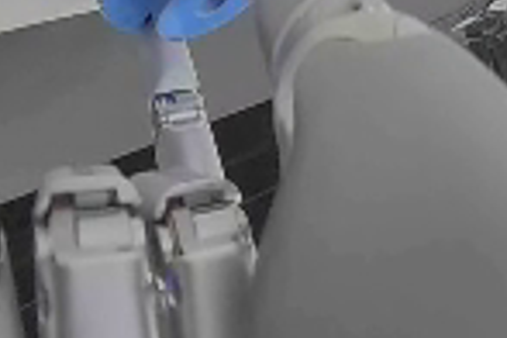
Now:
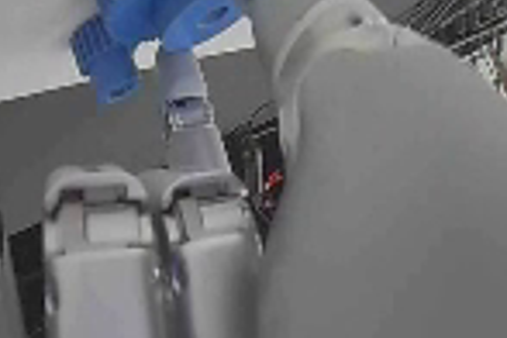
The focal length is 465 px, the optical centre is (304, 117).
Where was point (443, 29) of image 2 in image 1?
out of view
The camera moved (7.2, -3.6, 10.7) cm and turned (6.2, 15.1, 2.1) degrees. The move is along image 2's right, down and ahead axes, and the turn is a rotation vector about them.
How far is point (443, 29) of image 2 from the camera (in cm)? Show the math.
In image 1: out of view, so can't triangulate
Estimated depth ≈ 66.9 cm
